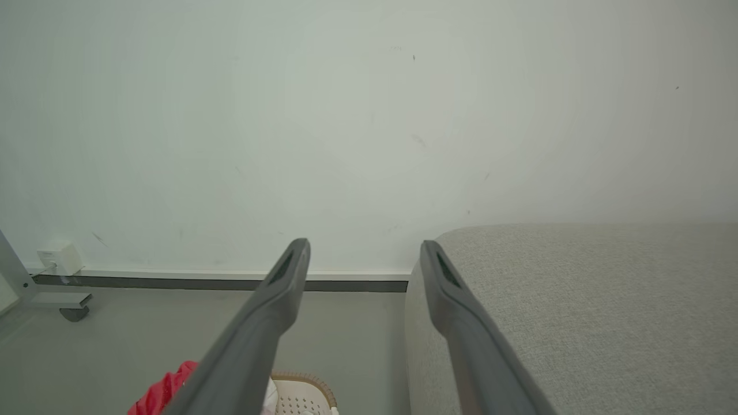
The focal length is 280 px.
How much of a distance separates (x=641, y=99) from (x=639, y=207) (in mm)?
265

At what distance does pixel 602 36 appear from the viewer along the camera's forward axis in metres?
0.506

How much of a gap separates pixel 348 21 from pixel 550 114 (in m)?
0.454

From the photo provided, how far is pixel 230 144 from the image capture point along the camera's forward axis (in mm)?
645

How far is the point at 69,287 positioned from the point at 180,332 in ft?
1.578

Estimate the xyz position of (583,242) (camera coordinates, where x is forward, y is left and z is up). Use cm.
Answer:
(36.4, -28.7, -1.6)

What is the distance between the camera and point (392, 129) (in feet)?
2.011

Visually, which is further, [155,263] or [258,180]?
[155,263]

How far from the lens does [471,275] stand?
0.355 m

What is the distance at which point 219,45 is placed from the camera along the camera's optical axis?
55.2 cm

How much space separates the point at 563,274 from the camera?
1.041 feet

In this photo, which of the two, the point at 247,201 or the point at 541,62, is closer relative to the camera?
the point at 541,62

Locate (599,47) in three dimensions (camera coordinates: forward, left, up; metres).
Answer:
(0.515, -0.451, 0.357)

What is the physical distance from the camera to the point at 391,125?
0.610 metres

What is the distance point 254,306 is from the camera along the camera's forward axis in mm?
78

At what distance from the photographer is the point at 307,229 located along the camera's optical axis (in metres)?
0.742

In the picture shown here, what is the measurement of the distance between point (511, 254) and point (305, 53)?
1.738 feet

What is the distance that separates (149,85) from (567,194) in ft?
3.221

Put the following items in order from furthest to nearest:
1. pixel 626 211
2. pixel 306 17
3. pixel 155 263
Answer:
1. pixel 155 263
2. pixel 626 211
3. pixel 306 17

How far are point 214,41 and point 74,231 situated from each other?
703 mm

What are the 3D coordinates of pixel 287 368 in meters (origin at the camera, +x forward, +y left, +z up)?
(0.625, 0.179, -0.306)

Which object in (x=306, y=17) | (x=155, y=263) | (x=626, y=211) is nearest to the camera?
(x=306, y=17)

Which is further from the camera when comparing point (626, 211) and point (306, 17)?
point (626, 211)
